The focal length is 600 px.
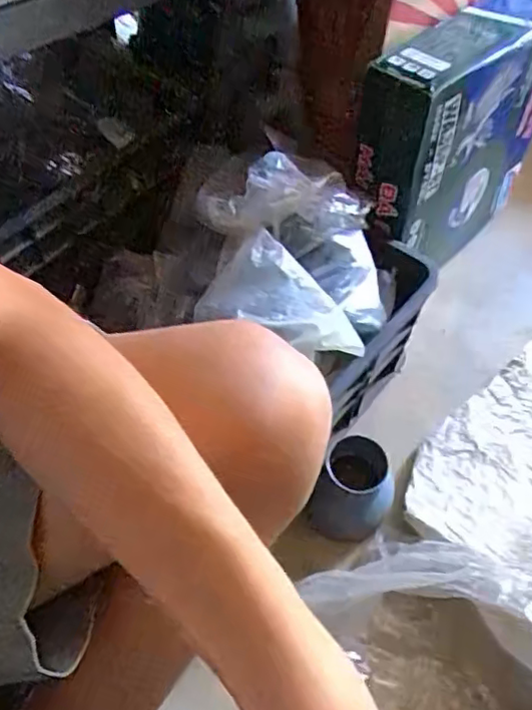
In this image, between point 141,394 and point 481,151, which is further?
point 481,151

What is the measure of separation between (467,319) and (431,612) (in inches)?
17.58

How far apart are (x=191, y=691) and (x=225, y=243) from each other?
1.426 ft

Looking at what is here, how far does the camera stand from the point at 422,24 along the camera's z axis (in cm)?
68.7

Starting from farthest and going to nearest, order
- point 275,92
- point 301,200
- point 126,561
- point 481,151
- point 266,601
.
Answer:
point 481,151, point 275,92, point 301,200, point 126,561, point 266,601

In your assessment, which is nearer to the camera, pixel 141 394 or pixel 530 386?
pixel 141 394

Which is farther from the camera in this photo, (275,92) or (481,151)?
(481,151)

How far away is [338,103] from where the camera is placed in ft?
2.173

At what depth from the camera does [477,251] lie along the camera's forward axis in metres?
0.984

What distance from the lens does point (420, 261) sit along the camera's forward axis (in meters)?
0.708

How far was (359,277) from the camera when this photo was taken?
653 millimetres

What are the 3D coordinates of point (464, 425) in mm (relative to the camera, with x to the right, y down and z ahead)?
(250, 88, 754)

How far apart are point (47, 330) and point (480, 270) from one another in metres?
0.828

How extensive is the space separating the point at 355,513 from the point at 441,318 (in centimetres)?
37.1

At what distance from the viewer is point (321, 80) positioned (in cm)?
65.0

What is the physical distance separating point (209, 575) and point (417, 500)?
1.548 ft

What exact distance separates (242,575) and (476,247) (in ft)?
2.835

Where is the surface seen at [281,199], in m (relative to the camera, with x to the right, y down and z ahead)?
(0.015, -0.156, 0.597)

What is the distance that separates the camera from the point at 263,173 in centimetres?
59.0

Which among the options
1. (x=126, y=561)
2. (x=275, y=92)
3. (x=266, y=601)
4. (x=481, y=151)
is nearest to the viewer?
(x=266, y=601)

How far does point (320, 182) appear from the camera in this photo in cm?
60.2

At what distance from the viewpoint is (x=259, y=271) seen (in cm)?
59.5

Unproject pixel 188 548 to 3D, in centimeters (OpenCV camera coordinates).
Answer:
(-3.1, 7.9, 25.6)
